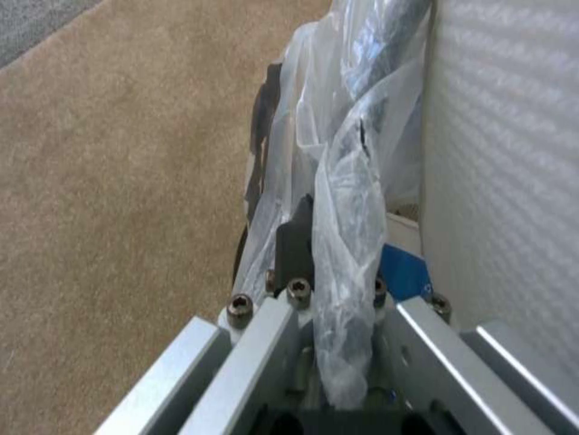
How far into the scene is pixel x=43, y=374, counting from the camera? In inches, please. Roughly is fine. 11 inches
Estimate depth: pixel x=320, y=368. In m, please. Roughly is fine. 0.09 meters
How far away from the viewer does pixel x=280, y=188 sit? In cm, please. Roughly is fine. 16 centimeters
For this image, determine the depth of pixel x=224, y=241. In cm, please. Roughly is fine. 40 centimeters
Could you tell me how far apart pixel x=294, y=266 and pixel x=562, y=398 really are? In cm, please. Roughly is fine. 8 centimeters
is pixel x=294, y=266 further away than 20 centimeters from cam Nope
